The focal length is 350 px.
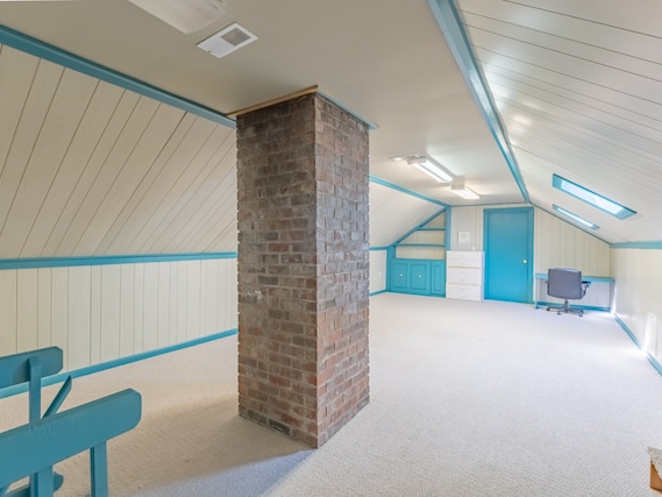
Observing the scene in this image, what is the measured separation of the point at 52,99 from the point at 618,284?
24.7 ft

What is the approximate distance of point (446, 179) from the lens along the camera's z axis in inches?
192

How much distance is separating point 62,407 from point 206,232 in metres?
2.00

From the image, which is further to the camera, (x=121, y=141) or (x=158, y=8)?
(x=121, y=141)

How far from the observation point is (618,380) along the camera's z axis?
331 centimetres

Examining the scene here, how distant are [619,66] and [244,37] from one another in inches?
57.3

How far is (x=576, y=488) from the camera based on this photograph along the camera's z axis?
1.84 meters

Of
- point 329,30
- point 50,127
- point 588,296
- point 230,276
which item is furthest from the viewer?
point 588,296

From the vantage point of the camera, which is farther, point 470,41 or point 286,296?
point 286,296

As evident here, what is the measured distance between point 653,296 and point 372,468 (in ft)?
12.1

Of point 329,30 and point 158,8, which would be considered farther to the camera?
point 329,30

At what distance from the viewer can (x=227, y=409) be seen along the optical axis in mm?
2627

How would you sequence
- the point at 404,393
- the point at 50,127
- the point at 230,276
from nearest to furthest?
1. the point at 50,127
2. the point at 404,393
3. the point at 230,276

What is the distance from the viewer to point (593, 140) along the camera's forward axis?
6.80ft

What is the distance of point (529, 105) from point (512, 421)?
211 cm

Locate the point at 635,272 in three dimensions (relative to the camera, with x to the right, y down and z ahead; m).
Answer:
(3.89, 0.31, 4.57)

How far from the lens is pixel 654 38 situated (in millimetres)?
1035

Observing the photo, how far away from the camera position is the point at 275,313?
2.32 meters

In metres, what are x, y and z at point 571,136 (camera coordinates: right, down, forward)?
(1.46, -0.68, 2.17)

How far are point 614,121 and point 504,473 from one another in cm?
189

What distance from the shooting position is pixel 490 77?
195 centimetres

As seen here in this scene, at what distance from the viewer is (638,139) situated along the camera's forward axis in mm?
1708

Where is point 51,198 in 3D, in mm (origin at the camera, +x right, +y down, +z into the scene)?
(-1986, -355, 2435)
